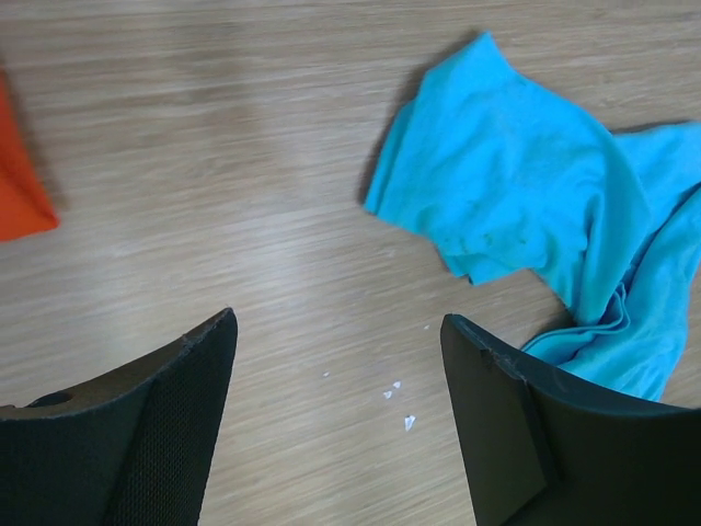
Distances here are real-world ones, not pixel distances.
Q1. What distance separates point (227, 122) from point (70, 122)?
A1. From point (227, 122) to point (70, 122) it is 6.9 cm.

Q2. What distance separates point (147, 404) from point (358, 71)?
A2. From point (147, 404) to point (358, 71) it is 20.4 cm.

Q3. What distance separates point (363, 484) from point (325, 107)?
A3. From point (363, 484) to point (325, 107) it is 30.3 cm.

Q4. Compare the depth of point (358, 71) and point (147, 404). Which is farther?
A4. Of point (358, 71) and point (147, 404), the one with the larger depth is point (358, 71).

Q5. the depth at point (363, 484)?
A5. The estimated depth of point (363, 484) from the camera is 36.4 cm.

